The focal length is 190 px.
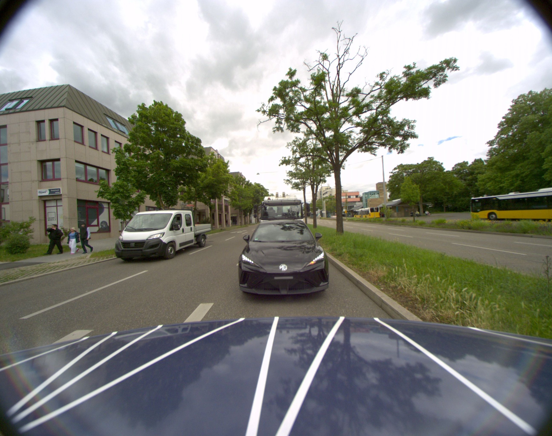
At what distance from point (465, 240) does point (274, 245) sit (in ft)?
41.8

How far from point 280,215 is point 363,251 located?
4908 mm

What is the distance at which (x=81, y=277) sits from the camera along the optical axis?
625 cm

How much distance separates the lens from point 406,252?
265 inches

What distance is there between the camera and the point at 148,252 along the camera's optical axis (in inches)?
294

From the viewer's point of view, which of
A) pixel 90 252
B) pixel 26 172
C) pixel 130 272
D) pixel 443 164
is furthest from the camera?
pixel 443 164

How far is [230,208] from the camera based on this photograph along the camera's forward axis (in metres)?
45.4

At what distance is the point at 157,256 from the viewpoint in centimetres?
762

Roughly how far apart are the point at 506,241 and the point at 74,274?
65.7ft

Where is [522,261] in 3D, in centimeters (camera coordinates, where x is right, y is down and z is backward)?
(788, 134, -622)

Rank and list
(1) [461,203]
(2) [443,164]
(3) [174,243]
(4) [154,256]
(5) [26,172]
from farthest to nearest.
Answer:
(1) [461,203] > (2) [443,164] > (5) [26,172] > (3) [174,243] > (4) [154,256]

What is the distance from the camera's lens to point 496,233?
43.6 ft

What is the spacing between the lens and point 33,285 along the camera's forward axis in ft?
18.4

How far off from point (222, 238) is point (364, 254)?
14092 mm

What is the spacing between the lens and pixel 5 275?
7.32 meters

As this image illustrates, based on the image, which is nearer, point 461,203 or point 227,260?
point 227,260

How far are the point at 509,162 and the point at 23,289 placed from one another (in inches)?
1635

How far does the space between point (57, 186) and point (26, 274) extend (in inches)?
523

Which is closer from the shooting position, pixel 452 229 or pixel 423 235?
pixel 423 235

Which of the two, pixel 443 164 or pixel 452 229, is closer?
pixel 452 229

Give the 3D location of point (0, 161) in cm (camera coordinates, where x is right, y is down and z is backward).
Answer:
(-2359, -504, -1655)

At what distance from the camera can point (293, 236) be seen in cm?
552

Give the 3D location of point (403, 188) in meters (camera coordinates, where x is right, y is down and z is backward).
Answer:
(15.60, -3.88, -23.95)
